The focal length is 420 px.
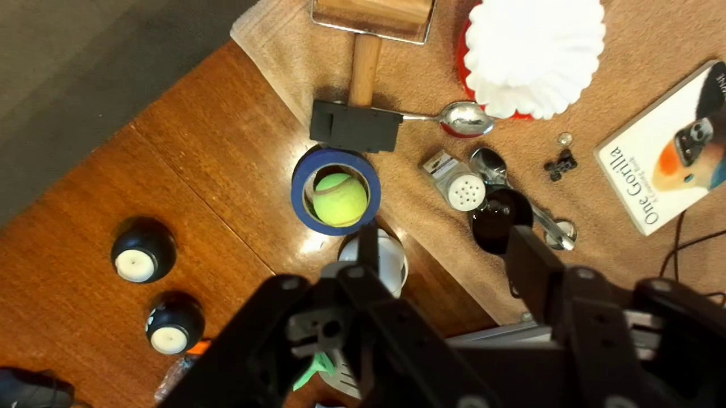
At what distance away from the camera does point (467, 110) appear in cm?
47.4

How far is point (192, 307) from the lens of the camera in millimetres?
535

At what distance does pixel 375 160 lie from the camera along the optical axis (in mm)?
506

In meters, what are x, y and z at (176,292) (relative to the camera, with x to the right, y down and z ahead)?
(-0.246, 0.113, 0.541)

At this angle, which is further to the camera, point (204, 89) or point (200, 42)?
point (200, 42)

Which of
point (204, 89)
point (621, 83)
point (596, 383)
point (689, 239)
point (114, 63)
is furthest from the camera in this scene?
point (114, 63)

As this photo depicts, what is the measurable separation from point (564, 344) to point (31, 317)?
0.643 metres

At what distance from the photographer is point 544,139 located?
528mm

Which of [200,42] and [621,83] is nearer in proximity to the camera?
[621,83]

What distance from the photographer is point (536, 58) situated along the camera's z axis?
0.445 m

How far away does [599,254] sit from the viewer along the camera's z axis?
59.8 cm

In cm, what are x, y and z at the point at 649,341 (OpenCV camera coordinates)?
(7.8, 3.8, 11.4)

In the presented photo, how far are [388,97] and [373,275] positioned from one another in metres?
0.388

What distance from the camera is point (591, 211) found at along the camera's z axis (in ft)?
1.875

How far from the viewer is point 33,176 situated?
1176mm

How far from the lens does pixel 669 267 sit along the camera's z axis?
624 millimetres

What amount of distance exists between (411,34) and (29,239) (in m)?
0.503

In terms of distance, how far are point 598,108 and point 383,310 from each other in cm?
53.4

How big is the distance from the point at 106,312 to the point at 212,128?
28.4cm

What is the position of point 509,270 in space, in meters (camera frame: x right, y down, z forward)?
(0.059, 0.026, 0.170)

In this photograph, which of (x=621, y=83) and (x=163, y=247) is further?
(x=621, y=83)

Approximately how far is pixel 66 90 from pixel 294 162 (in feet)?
3.195

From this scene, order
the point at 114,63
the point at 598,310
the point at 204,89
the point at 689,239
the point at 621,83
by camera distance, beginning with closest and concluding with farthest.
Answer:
the point at 598,310 < the point at 204,89 < the point at 621,83 < the point at 689,239 < the point at 114,63
